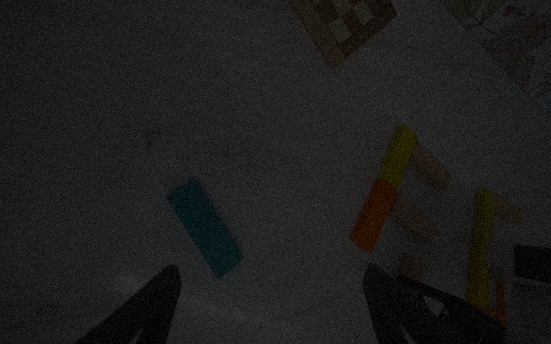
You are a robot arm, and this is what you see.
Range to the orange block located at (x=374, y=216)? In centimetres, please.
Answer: 25.1 cm
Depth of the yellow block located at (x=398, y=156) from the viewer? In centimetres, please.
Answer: 27.3 cm
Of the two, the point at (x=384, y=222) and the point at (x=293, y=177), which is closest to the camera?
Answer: the point at (x=293, y=177)
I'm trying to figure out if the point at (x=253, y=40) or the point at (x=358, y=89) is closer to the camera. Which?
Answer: the point at (x=253, y=40)
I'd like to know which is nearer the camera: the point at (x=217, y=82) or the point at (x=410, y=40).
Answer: the point at (x=217, y=82)
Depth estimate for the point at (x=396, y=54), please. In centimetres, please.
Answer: 31.0 cm
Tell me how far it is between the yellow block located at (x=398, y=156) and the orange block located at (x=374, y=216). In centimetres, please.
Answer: 8.9 cm
